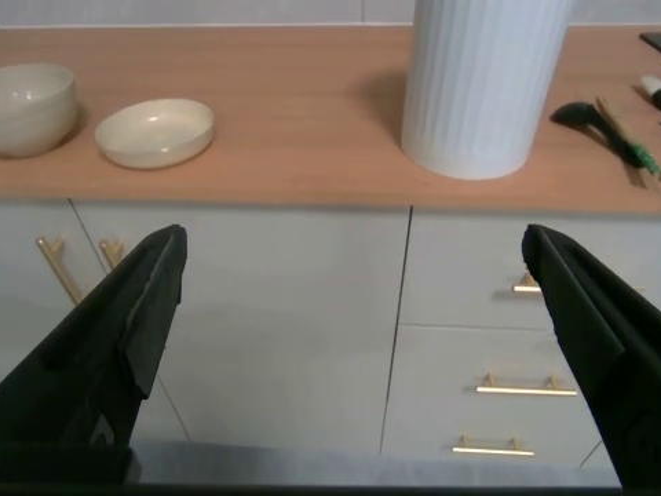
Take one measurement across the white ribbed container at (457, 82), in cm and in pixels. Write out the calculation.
Physical size: about 12.1 cm
Edges: (409, 77), (546, 92)
Size in the image = sqrt((546 - 409)^2 + (92 - 77)^2) = 138 px
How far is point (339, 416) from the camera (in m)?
0.742
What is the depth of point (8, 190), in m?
0.454
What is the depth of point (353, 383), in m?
0.670
